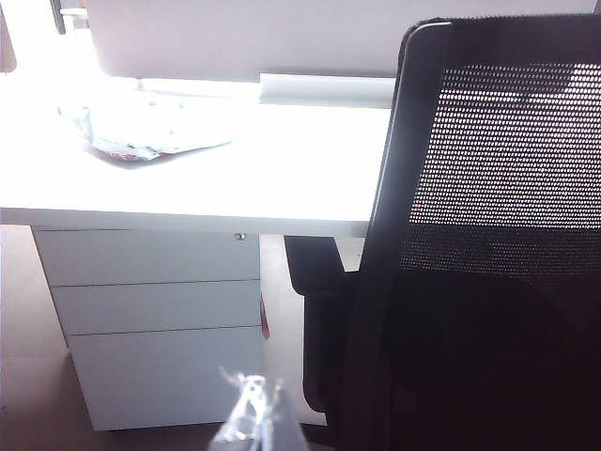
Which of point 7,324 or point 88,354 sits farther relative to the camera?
point 7,324

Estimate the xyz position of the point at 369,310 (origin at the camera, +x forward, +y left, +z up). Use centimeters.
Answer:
(53.3, -7.6, -10.5)

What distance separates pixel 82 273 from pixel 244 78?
0.634 metres

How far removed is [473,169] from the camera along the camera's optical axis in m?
0.408

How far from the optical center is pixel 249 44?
3.623 ft

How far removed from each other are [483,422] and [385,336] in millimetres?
218

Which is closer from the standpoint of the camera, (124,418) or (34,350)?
(124,418)

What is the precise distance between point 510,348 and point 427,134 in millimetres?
345

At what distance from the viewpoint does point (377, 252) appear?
1.552ft

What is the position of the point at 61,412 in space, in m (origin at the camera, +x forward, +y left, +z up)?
(1.179, 0.681, -0.514)

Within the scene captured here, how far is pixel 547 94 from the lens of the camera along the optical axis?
35.4 centimetres

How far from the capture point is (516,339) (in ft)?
1.830

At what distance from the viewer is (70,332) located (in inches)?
37.59

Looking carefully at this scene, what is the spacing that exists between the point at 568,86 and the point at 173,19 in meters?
1.003

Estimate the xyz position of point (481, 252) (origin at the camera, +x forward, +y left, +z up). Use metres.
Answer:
(0.471, -0.190, -0.028)

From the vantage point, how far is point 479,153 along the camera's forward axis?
15.60 inches

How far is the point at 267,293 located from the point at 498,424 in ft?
3.814

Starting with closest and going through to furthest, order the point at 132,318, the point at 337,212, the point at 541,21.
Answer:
the point at 541,21, the point at 337,212, the point at 132,318

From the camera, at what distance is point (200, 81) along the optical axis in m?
1.160

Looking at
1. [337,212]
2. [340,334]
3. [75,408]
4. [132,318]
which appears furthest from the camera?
[75,408]

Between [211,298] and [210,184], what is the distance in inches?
15.64

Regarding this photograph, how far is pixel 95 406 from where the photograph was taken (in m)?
1.075

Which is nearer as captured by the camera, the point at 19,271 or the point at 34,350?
the point at 34,350
